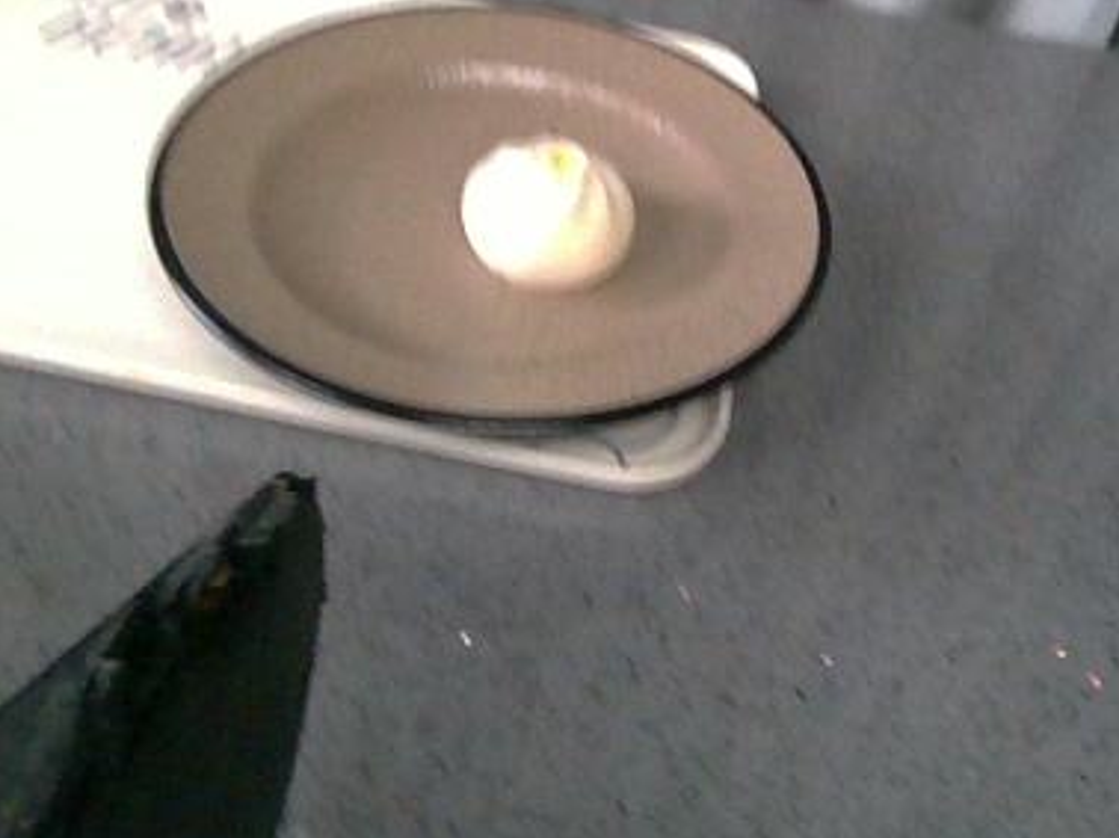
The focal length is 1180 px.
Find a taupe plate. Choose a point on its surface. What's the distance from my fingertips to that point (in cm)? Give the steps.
Where the fingertips would meet: at (701, 510), depth ≈ 10.0 cm
Taupe plate: at (306, 179), depth ≈ 42.9 cm
Ahead = object depth - fingertip depth = 42.9 - 10.0 = 32.9 cm
Right of the fingertips ≈ -11.8 cm
Down from the fingertips ≈ -4.7 cm
Straight-line distance = sqrt(ahead^2 + right^2 + down^2) = sqrt(32.9^2 + (-11.8)^2 + (-4.7)^2) = 35.3 cm
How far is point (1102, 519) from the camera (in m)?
0.39
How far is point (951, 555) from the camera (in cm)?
36.7
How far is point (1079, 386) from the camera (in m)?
0.44
